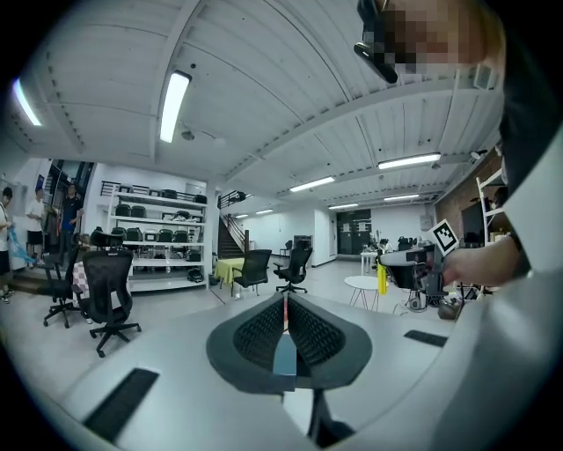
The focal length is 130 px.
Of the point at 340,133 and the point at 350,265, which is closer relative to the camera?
the point at 340,133

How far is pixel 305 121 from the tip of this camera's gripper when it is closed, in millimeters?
2348

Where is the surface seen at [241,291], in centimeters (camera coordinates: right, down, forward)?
(-89.8, 136.2, 262.1)

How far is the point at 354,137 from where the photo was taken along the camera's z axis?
76.86 inches

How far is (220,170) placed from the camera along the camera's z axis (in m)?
3.13

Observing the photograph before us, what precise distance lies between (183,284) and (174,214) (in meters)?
1.44

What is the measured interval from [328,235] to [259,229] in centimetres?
331.5

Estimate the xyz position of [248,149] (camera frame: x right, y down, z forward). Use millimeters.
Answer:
(-703, -1577, 2406)

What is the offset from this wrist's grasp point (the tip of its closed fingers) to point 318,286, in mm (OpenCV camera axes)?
(888, 1446, 3037)

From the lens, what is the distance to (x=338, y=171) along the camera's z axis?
10.550ft

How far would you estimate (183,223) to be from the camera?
2286mm

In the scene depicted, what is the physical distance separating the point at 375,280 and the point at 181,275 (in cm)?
378.1

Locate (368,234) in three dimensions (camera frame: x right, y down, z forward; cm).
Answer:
(388.6, 33.0, 550.6)

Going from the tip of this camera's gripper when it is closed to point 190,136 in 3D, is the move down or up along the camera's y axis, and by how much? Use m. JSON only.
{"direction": "up", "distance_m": 1.323}

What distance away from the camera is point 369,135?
1.81m

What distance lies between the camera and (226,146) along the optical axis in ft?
7.36

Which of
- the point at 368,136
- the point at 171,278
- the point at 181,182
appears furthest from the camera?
the point at 181,182

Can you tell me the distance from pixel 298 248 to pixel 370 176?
3.00m

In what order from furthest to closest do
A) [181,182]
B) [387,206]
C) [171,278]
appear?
1. [181,182]
2. [387,206]
3. [171,278]

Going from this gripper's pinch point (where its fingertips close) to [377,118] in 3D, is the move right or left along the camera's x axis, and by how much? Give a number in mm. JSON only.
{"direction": "right", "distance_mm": 1422}

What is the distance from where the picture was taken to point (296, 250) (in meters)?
2.37

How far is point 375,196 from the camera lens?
436.6 cm

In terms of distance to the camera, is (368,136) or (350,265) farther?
(350,265)

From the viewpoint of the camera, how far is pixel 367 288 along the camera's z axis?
1.14 m

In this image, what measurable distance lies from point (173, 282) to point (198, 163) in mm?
2761

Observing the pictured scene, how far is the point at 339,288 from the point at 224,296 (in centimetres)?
260.5
